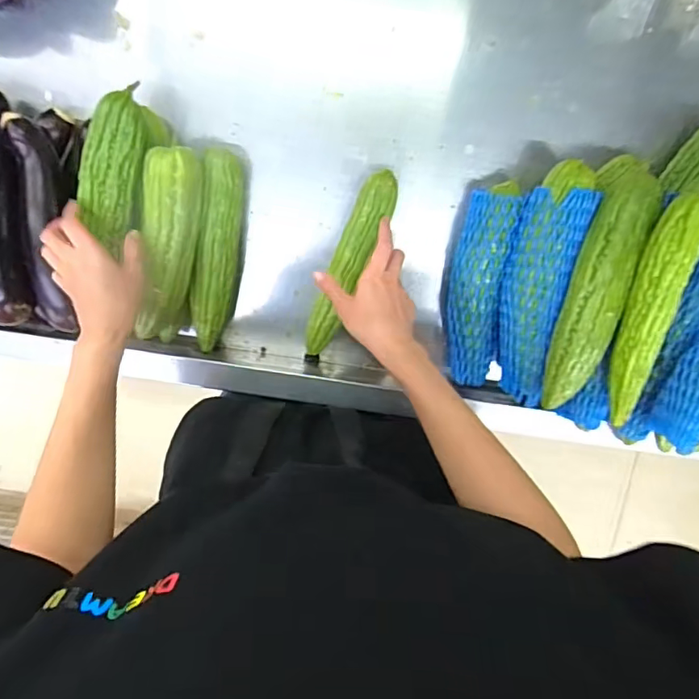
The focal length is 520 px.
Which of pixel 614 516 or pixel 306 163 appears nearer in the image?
pixel 306 163

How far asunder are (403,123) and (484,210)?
0.142 metres

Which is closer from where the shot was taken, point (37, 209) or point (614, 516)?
point (37, 209)

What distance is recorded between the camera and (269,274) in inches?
26.24

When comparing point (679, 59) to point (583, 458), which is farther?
point (583, 458)

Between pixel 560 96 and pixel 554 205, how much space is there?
0.154m

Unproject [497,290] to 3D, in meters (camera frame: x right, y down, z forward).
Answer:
(0.170, -0.067, 0.598)

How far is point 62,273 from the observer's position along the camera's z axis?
49.6 centimetres

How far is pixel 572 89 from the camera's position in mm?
605

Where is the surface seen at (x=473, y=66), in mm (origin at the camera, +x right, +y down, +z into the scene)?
(140, -319, 584)

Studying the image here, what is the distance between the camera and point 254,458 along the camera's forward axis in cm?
47.9

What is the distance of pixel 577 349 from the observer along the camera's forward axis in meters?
0.531

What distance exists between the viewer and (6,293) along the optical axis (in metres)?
0.546

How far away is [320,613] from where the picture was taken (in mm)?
399

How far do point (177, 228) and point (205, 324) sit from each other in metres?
0.120

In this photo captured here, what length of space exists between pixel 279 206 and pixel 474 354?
0.301 m

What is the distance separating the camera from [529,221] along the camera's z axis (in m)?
0.569

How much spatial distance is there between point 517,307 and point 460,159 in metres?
0.192

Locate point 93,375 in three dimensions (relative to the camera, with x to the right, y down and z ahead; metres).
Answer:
(-0.225, 0.023, 0.452)

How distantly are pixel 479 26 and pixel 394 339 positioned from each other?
1.201ft

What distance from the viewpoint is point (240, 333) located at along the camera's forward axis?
68.2 centimetres

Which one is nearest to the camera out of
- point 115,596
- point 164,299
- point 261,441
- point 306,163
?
point 115,596

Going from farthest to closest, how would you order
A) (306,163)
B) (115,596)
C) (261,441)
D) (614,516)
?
(614,516)
(306,163)
(261,441)
(115,596)
